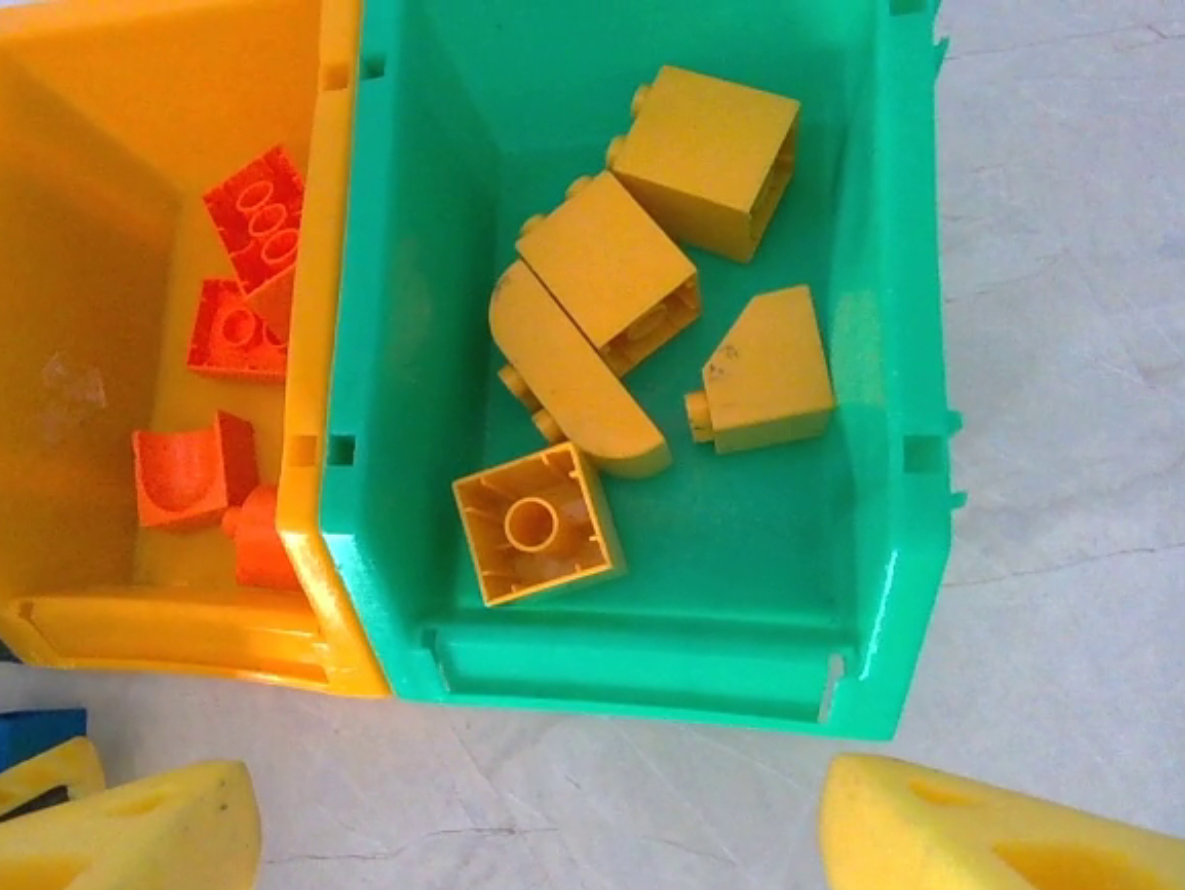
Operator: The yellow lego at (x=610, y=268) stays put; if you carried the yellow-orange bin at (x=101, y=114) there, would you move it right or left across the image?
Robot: Right
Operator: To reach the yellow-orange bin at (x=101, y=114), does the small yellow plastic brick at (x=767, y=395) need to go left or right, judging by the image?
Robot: Left
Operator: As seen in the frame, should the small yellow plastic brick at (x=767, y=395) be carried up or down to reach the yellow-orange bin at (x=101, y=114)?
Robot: Up
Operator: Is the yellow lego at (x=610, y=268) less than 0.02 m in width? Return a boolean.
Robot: False
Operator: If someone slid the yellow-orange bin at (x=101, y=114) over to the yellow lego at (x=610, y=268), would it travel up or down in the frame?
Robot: Down
